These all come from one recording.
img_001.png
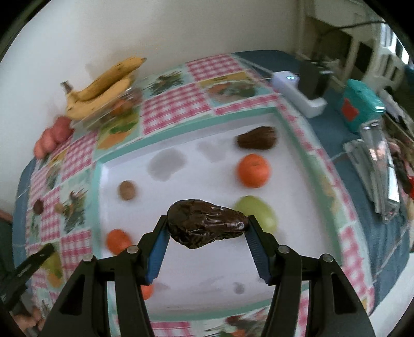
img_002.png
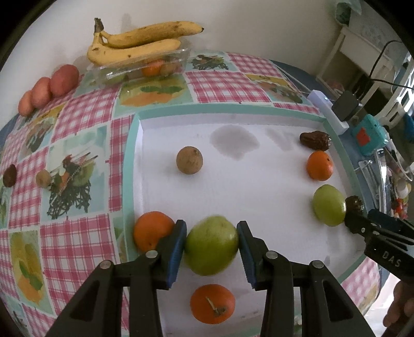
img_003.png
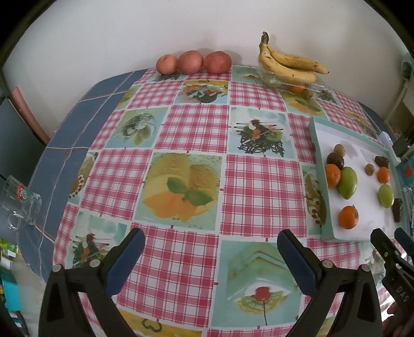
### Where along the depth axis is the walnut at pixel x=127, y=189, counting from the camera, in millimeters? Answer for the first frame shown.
188 millimeters

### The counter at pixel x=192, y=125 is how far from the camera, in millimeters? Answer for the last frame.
278 millimeters

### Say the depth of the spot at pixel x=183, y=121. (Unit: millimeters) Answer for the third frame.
284 millimeters

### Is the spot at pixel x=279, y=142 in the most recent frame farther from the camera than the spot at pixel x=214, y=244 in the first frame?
yes

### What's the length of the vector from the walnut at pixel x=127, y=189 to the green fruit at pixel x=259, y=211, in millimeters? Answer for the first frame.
160 millimeters

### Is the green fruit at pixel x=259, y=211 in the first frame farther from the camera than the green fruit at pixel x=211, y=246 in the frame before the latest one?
yes

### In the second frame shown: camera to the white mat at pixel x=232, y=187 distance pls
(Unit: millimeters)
159 millimeters

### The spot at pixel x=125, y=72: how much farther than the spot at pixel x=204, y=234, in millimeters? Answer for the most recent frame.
259 millimeters

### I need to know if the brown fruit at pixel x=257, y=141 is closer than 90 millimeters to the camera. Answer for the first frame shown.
no

